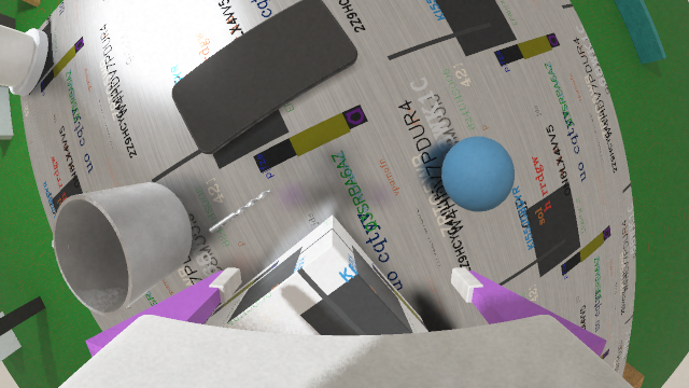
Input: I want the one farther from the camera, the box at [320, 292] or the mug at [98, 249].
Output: the mug
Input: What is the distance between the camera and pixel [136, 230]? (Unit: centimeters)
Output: 15.4 cm
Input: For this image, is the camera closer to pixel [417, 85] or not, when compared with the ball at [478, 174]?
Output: no
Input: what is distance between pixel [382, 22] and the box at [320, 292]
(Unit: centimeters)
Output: 21.2 cm
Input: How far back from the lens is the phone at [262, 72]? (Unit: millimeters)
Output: 207 mm
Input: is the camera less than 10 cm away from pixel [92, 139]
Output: no
